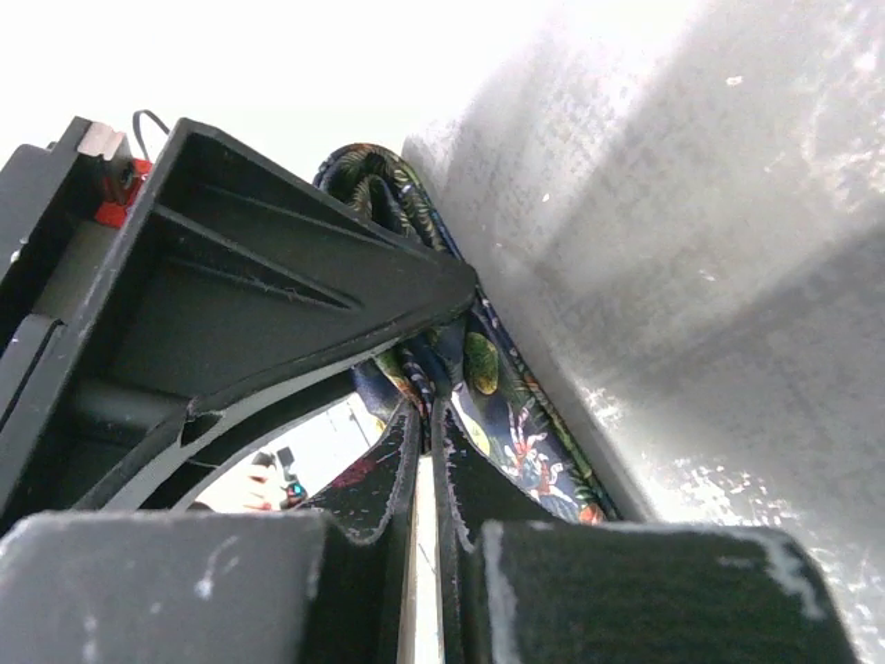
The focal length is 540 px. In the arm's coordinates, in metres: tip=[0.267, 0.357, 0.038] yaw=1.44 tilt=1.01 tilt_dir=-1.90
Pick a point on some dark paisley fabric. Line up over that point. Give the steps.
Dark paisley fabric: at (468, 356)
Where the gripper would land: (480, 385)
Error right in the picture ≈ -0.007 m
Error up in the picture ≈ 0.006 m
Picture right, in the arm's axes = (cos(yaw), sin(yaw)) = (cos(1.44), sin(1.44)) = (0.130, 0.991)
Picture up, in the arm's axes = (-sin(yaw), cos(yaw)) = (-0.991, 0.130)
Move = error right · picture right + error up · picture up = -0.007 · (0.130, 0.991) + 0.006 · (-0.991, 0.130) = (-0.007, -0.006) m
Target = tip + move = (0.267, 0.357) + (-0.007, -0.006) = (0.260, 0.351) m
Distance to move = √((-0.007)² + (-0.006)²) = 0.009 m
Lined up before the move (within 0.02 m)? 0.009 < 0.02, so yes
